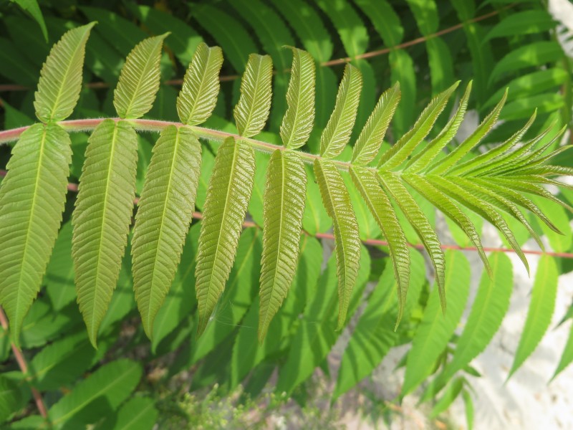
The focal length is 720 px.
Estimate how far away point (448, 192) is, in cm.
33.1
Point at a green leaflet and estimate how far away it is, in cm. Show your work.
Position in the image: (104, 216)
Endpoints: (93, 343), (114, 124)
Apparent span = √((114 - 93)² + (343 - 124)²) = 220 px
True span ≈ 9.0 cm
Distance from the camera = focal length · true span / apparent span = 720 · 9.0 / 220 = 29.5 cm
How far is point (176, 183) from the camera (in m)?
0.300
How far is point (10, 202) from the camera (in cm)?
28.9
